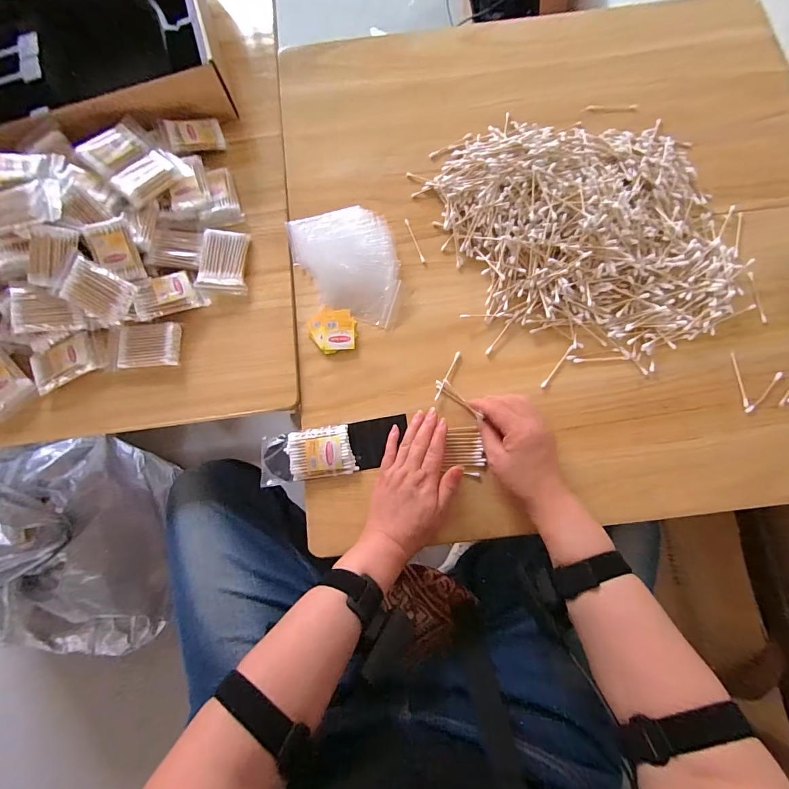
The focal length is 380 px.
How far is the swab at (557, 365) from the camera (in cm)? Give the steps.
Endpoints: (575, 343), (540, 388)
True span ~ 7.3 cm
Span in pixels = sqrt((575 - 540)**2 + (388 - 343)**2) = 57 px
Depth = focal length * true span / span in pixels = 380 * 7.3 / 57 = 48.7 cm
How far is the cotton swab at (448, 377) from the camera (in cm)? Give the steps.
Endpoints: (458, 351), (435, 401)
True span ~ 7.0 cm
Span in pixels = sqrt((458 - 435)**2 + (401 - 351)**2) = 55 px
Depth = focal length * true span / span in pixels = 380 * 7.0 / 55 = 48.4 cm
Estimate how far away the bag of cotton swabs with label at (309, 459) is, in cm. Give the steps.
Endpoints: (260, 464), (351, 449)
True span ~ 11.3 cm
Span in pixels = sqrt((351 - 260)**2 + (464 - 449)**2) = 92 px
Depth = focal length * true span / span in pixels = 380 * 11.3 / 92 = 46.7 cm
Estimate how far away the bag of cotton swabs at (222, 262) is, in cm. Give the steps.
Endpoints: (224, 230), (224, 293)
True span ~ 8.7 cm
Span in pixels = 293 - 230 = 63 px
Depth = focal length * true span / span in pixels = 380 * 8.7 / 63 = 52.5 cm
